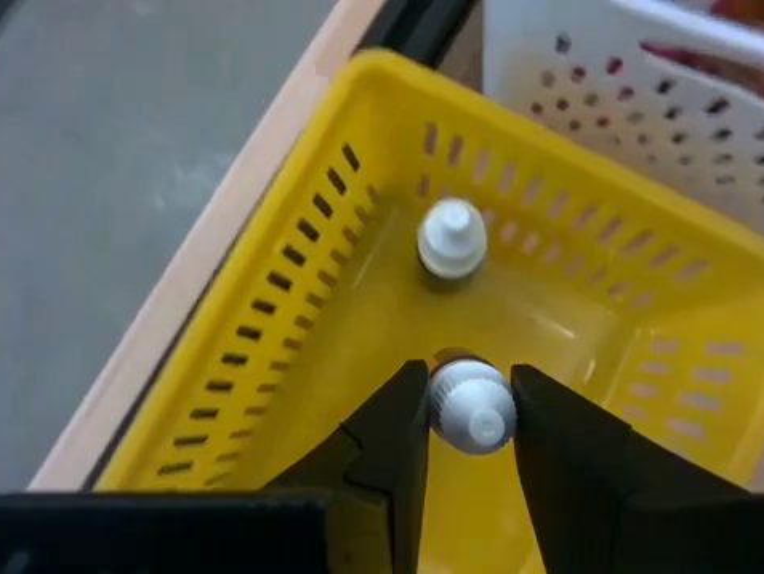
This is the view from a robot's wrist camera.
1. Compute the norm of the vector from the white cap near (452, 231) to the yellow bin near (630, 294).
About 63 millimetres.
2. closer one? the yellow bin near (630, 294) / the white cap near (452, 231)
The white cap, I think.
